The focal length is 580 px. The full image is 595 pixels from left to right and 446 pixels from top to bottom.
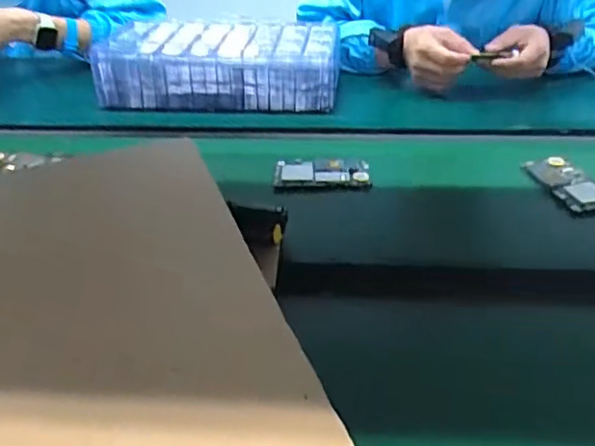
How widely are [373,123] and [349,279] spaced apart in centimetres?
32.9

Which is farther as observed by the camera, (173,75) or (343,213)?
(173,75)

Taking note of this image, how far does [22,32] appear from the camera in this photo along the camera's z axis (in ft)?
3.161

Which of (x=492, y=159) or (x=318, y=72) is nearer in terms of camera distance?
(x=492, y=159)

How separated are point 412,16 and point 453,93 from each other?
0.166 meters

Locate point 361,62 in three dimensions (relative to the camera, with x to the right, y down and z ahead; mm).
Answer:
(114, -288, 1041)

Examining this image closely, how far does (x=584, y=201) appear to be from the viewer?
2.231 ft

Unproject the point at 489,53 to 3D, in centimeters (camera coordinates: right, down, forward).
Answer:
(30.4, -26.8, 92.2)

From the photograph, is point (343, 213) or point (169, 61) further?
point (169, 61)

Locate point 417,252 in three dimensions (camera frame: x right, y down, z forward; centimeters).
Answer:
(15.3, 3.8, 74.1)

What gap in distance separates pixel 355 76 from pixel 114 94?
0.425 metres

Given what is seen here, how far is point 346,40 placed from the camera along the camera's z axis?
3.383 ft

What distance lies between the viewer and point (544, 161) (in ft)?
2.473

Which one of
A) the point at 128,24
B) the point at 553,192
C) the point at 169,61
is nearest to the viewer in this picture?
the point at 553,192

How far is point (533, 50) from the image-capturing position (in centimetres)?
90.3

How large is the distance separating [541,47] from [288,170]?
18.49 inches

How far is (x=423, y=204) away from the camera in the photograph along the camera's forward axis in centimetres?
73.5

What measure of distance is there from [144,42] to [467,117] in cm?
54.7

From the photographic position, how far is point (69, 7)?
3.598 feet

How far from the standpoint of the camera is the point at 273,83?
892mm

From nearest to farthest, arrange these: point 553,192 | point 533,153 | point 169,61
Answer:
point 553,192, point 533,153, point 169,61

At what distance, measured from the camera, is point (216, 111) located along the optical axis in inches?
36.05

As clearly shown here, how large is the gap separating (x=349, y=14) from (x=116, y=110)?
46.9 cm
